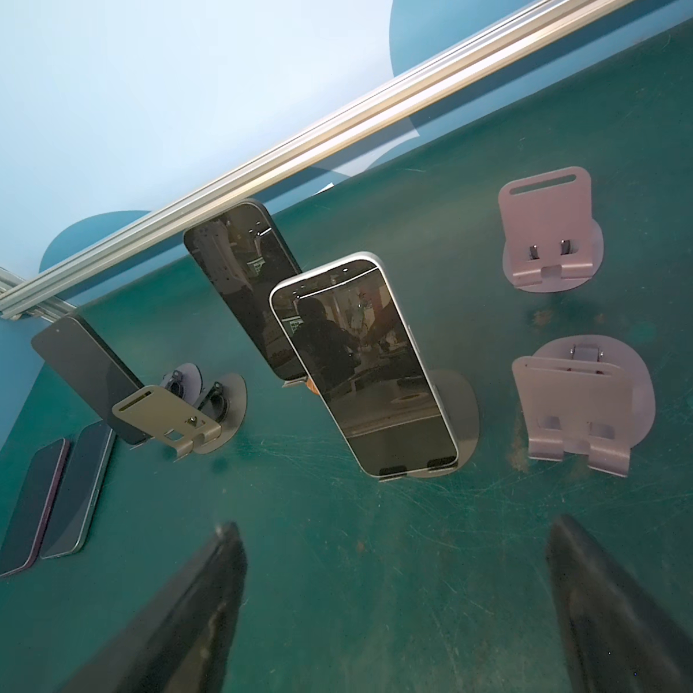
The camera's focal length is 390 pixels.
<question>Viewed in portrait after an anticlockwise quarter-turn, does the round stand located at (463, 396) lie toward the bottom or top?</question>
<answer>Top.</answer>
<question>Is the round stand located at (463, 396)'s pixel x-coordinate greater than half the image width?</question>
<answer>Yes.</answer>
